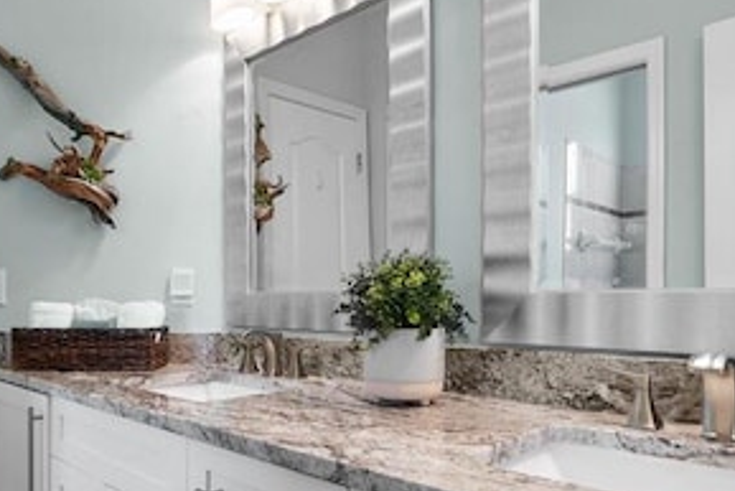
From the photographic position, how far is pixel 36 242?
2210 mm

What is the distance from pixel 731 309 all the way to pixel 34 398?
5.28 feet

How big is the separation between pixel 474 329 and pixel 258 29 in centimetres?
125

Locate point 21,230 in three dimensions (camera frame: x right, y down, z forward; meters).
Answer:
(-1.10, -0.04, 2.19)

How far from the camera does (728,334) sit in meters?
1.20

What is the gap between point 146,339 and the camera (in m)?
2.08

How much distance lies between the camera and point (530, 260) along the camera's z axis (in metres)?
1.49

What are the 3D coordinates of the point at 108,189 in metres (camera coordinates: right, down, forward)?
(-0.85, -0.18, 2.26)

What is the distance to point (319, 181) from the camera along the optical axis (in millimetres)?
2038

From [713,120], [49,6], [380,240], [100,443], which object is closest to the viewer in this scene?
[713,120]

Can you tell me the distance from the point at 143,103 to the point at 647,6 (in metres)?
1.63

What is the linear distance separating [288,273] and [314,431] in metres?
1.06

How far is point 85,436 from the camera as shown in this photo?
5.05 feet

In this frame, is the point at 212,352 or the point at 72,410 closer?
the point at 72,410

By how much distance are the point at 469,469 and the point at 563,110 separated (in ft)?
2.77

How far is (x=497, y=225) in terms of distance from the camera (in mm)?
1548

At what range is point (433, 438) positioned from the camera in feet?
3.46

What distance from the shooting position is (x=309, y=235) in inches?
81.6

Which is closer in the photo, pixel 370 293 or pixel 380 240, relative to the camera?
pixel 370 293

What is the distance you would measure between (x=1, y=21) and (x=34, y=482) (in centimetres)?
143

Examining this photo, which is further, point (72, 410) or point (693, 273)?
point (72, 410)

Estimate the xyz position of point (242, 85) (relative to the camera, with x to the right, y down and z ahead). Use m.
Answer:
(-0.41, -0.52, 2.34)

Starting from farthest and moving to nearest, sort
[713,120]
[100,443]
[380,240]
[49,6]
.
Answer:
1. [49,6]
2. [380,240]
3. [100,443]
4. [713,120]
